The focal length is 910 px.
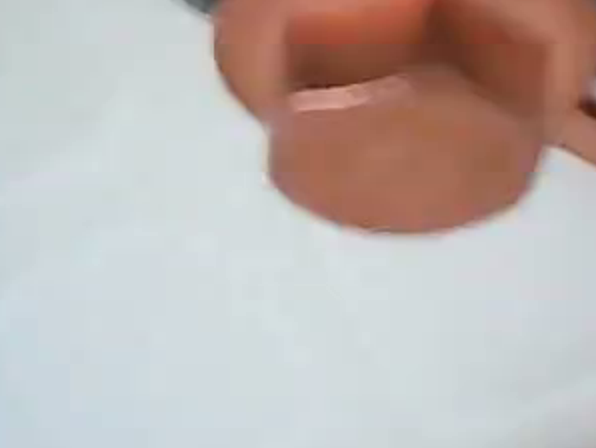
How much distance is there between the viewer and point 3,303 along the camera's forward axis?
25.7 cm

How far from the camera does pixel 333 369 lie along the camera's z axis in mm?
269

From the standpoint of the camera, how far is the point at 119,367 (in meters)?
0.262

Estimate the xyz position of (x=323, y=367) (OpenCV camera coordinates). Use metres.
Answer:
(0.007, 0.041, 0.269)

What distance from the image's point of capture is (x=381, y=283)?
0.266 metres

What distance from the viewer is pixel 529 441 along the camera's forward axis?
27.7 cm

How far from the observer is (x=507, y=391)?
273 millimetres

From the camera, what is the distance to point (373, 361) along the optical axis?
269 mm

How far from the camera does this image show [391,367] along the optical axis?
270mm

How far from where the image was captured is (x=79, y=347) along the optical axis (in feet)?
0.852
